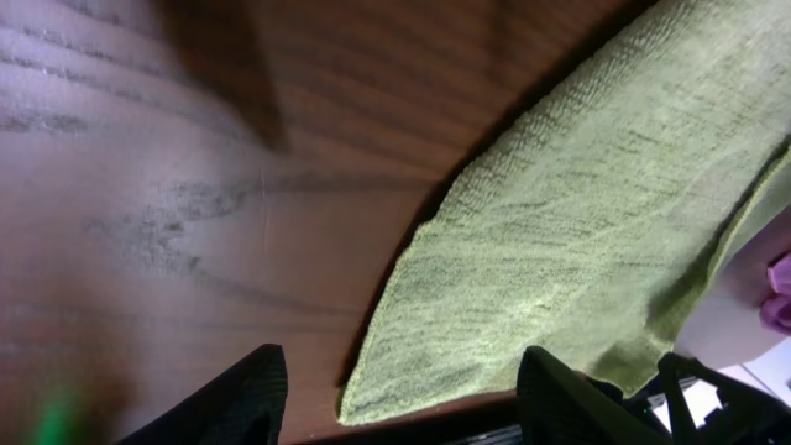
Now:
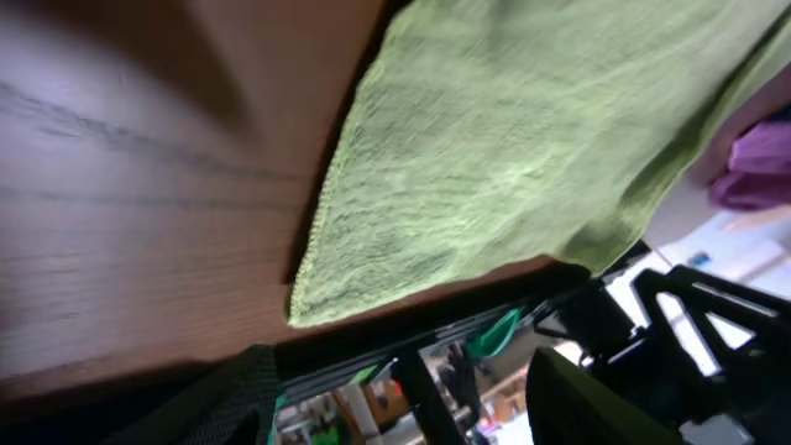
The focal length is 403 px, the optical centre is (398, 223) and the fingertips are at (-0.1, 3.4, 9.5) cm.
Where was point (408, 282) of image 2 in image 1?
[438, 392]
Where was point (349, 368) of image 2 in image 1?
out of view
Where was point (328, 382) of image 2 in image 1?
out of view
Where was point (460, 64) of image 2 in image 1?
[468, 243]
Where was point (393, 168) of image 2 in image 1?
[423, 307]
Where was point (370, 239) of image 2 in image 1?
[406, 356]
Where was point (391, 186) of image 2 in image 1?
[422, 318]
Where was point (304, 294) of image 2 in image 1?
[352, 398]
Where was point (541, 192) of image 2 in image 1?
[555, 319]
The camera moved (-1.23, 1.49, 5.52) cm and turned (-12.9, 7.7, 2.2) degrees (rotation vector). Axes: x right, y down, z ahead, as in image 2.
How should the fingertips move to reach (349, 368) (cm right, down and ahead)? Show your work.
In image 1: out of view, so can't triangulate
Depth ≈ 25.6 cm
Right of the camera = (x − centre x) × depth ÷ focal length = (349 − 398) × 25.6 ÷ 403 = -3.1 cm
Down from the camera = (y − centre y) × depth ÷ focal length = (368 − 223) × 25.6 ÷ 403 = 9.2 cm
Offset = (right, down, depth) − fingertips = (-3.1, 9.2, 25.6) − (-0.1, 3.4, 9.5) = (-3.0, 5.8, 16.1) cm
Would the fingertips close on that exact spot? no
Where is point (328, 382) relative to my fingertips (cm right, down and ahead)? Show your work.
In image 1: out of view, so can't triangulate
Depth ≈ 25.6 cm
Right of the camera = (x − centre x) × depth ÷ focal length = (328 − 398) × 25.6 ÷ 403 = -4.4 cm
Down from the camera = (y − centre y) × depth ÷ focal length = (382 − 223) × 25.6 ÷ 403 = 10.1 cm
Offset = (right, down, depth) − fingertips = (-4.4, 10.1, 25.6) − (-0.1, 3.4, 9.5) = (-4.3, 6.7, 16.1) cm
Would the fingertips close on that exact spot? no
